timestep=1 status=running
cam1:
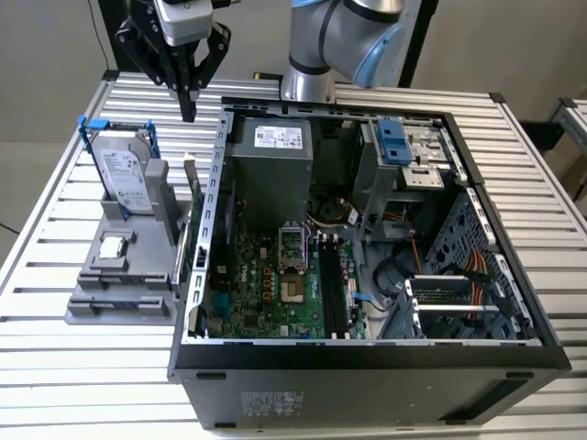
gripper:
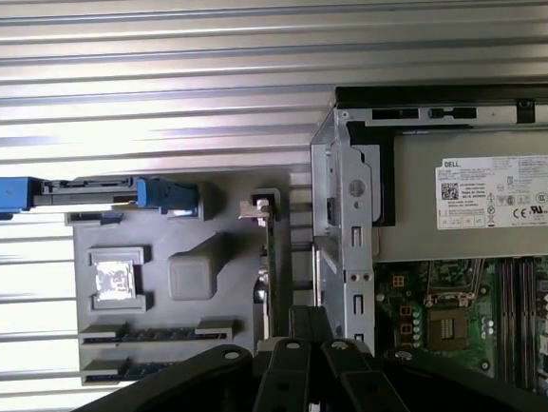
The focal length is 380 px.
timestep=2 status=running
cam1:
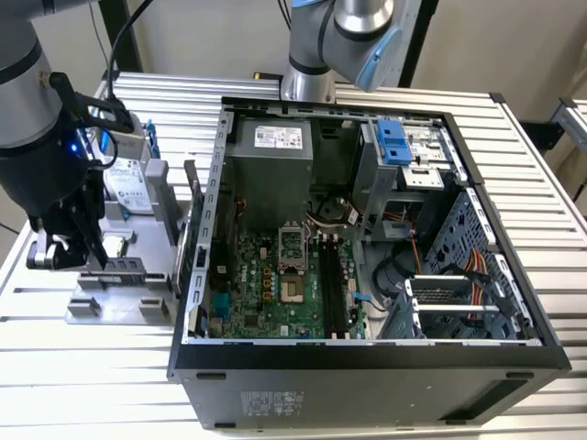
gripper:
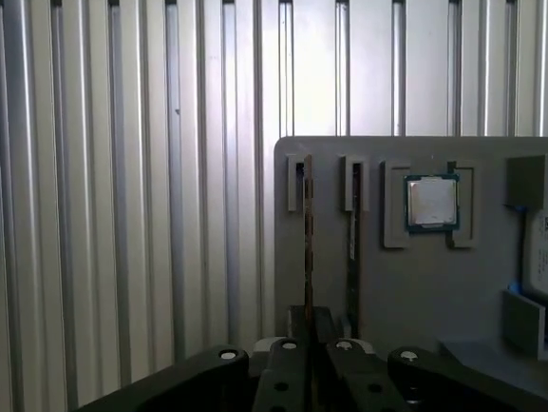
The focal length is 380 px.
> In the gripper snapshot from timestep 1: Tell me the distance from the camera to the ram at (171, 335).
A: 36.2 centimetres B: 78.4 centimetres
A
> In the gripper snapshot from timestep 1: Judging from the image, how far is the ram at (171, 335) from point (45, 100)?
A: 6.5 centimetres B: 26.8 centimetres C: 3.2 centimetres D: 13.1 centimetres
B
